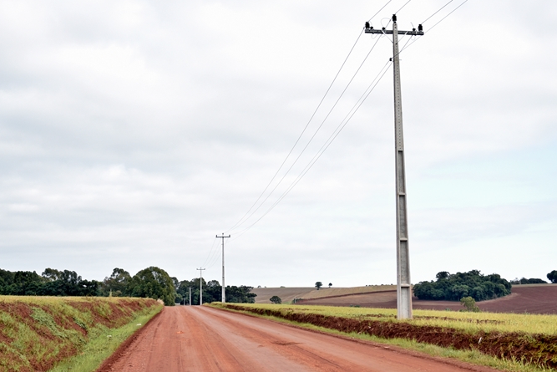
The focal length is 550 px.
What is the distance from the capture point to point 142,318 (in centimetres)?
5119

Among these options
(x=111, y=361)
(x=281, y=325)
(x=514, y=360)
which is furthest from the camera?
(x=281, y=325)

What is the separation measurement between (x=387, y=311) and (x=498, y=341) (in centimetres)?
2097

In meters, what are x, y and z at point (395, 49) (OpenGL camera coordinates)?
(6.11, 7.09, -28.53)

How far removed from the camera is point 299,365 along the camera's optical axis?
550 inches

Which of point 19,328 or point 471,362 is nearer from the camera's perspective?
point 471,362

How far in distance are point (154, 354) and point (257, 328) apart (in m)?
12.9

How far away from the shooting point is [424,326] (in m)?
20.9

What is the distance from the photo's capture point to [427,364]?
13.8 meters

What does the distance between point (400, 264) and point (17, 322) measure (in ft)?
51.4

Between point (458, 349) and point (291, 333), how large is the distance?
10.7m

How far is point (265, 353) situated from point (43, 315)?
9.76m

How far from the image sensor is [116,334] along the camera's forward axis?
2853cm

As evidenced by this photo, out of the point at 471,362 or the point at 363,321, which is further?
the point at 363,321

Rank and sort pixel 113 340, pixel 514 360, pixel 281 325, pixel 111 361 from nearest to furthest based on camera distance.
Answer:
pixel 514 360 < pixel 111 361 < pixel 113 340 < pixel 281 325

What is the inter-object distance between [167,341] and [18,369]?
10.1m

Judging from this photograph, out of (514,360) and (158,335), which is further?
(158,335)

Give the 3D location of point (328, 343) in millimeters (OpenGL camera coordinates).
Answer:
(1906, -5937, -20713)

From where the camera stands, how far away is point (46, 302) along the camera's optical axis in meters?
27.5

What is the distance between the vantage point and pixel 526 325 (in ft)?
58.9

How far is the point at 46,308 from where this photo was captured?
80.6 feet

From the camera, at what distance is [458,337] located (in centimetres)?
1760

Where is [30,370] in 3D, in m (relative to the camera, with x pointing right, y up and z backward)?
(-6.03, -4.50, -13.66)
